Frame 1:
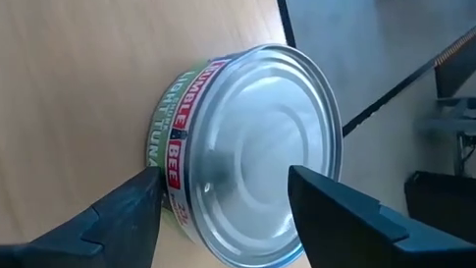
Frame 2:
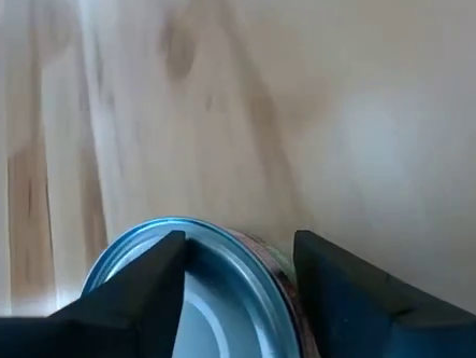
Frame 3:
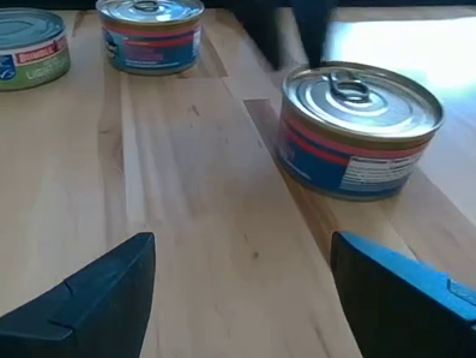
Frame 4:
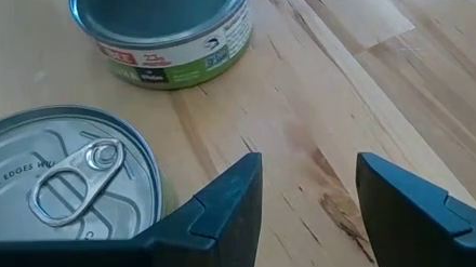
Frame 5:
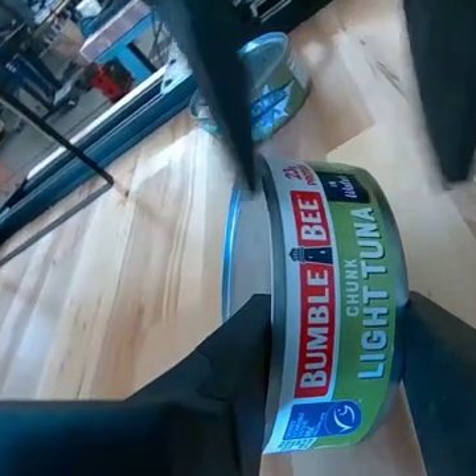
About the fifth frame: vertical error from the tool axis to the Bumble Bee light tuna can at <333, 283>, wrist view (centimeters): up by 1.6
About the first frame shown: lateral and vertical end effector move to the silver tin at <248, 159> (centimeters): right by 0.7, up by 0.1
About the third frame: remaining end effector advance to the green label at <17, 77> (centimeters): 19.3
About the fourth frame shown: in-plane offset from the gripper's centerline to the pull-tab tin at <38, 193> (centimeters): left by 9.1, down by 1.1
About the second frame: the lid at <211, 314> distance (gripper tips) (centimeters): 2.3
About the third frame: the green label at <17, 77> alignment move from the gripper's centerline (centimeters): left by 15.3, up by 2.8
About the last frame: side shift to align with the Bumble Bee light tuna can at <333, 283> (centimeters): left by 0.2
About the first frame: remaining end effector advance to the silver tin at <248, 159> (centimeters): 1.2
